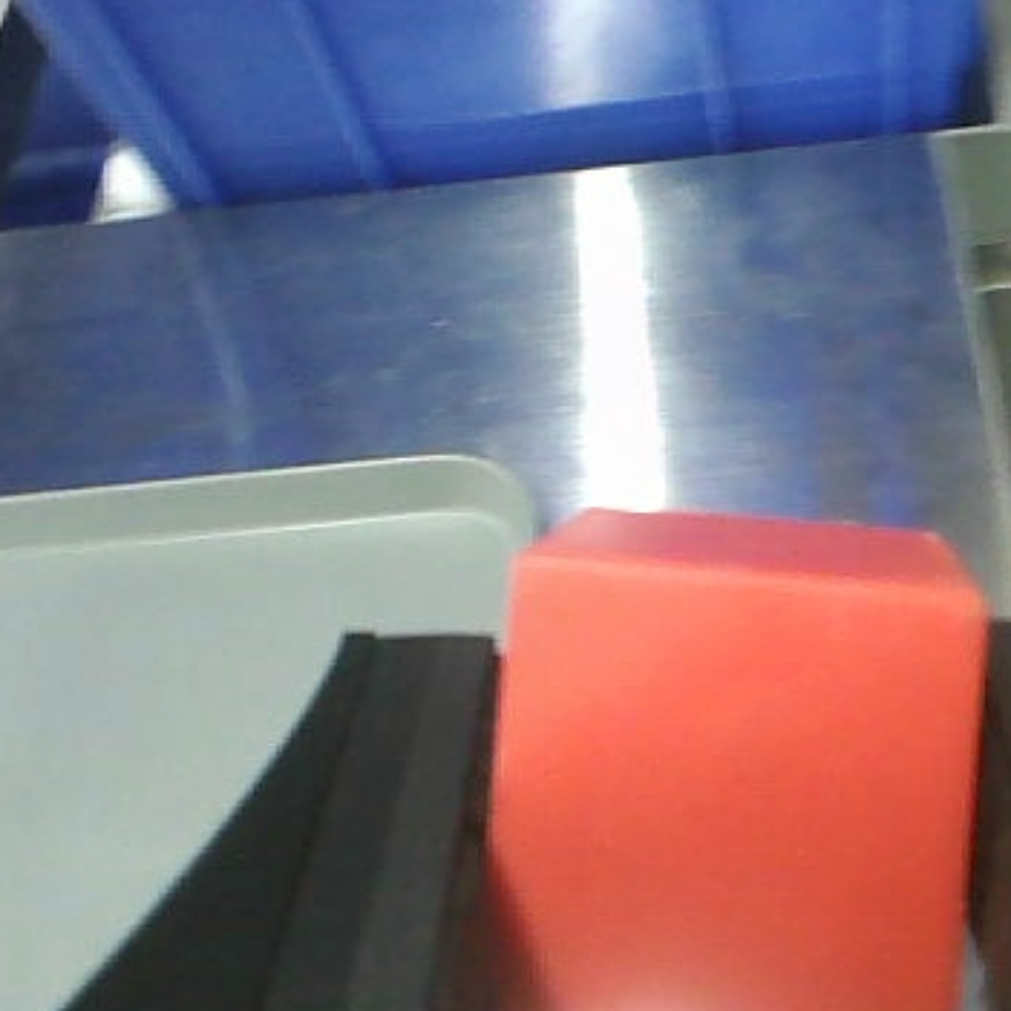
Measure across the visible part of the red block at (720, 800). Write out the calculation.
Physical size ≈ 3.3 cm
Opposite edges: (490, 787), (973, 815)
Apparent size = √((973 - 490)² + (815 - 787)²) = 484 px
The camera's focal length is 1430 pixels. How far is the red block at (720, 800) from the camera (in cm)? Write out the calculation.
Distance from the camera = focal length · physical size / apparent size = 1430 · 3.3 / 484 = 9.8 cm
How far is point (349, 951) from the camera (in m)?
0.080
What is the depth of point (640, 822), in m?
0.097
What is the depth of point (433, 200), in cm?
52.5
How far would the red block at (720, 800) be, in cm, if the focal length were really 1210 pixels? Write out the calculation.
Distance from the camera = focal length · physical size / apparent size = 1210 · 3.3 / 484 = 8.2 cm
